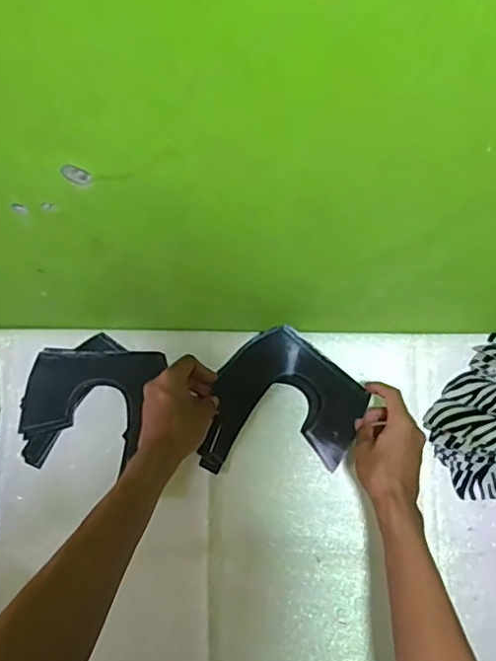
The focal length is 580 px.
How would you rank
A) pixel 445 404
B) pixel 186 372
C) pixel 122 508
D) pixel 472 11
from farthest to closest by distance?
1. pixel 445 404
2. pixel 186 372
3. pixel 122 508
4. pixel 472 11

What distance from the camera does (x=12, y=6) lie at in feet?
1.010

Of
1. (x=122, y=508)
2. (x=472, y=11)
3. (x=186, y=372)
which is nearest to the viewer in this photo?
(x=472, y=11)

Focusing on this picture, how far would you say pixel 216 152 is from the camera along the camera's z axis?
0.411 meters

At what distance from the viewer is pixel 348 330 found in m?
0.730

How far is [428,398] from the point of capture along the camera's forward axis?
2.348ft

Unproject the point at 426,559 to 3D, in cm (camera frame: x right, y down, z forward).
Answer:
(15.9, 20.5, 48.5)

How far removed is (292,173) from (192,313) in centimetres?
31.8

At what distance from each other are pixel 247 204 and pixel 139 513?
0.901 ft

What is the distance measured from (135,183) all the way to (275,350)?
0.295 m

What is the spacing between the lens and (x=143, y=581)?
64.3cm

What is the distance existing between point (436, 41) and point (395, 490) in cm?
37.9

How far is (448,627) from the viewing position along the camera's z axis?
1.436 feet

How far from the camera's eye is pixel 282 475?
689 millimetres

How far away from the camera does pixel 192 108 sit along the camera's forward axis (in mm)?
372

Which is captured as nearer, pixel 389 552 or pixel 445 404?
pixel 389 552

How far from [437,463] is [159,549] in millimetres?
350

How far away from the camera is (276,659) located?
62.3cm

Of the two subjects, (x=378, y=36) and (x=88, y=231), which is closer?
(x=378, y=36)

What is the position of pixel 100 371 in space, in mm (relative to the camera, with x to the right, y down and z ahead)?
(-181, 56, 730)

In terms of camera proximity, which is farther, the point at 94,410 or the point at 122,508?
the point at 94,410

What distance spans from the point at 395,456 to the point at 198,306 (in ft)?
0.945

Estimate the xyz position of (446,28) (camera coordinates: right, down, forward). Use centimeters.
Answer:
(9.8, -14.5, 30.1)
